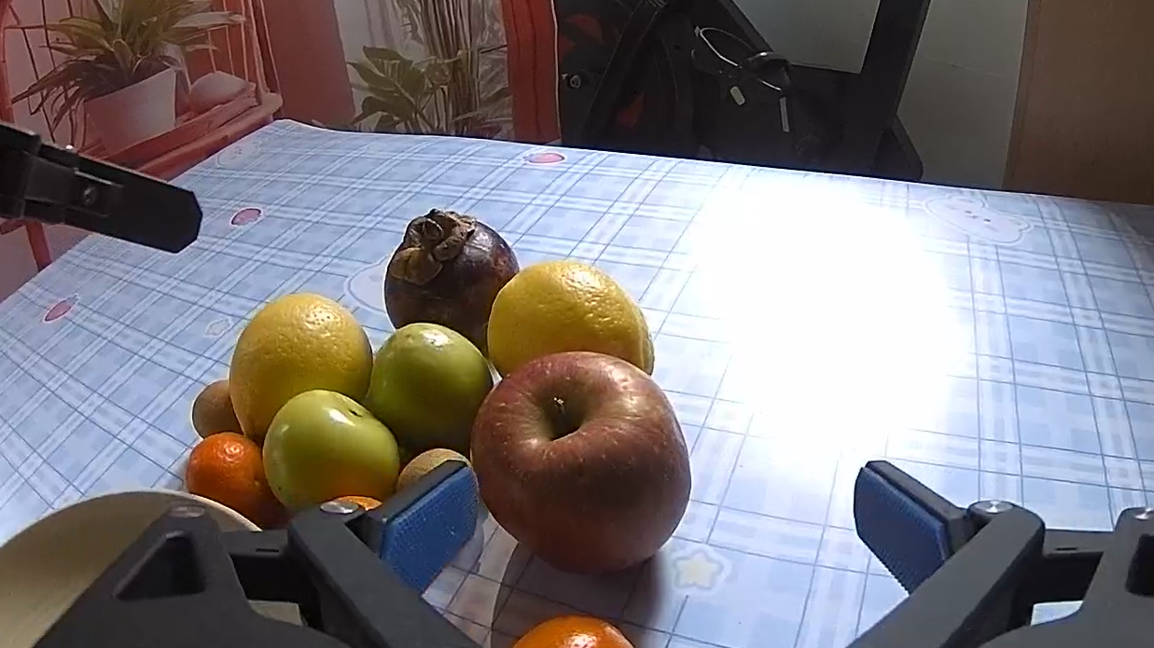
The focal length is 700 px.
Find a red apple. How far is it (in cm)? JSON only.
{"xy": [576, 442], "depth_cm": 17.5}
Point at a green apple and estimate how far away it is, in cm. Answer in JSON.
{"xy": [327, 447], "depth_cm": 19.8}
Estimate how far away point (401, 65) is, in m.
1.003
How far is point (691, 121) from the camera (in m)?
1.199
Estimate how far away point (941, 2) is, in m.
1.093
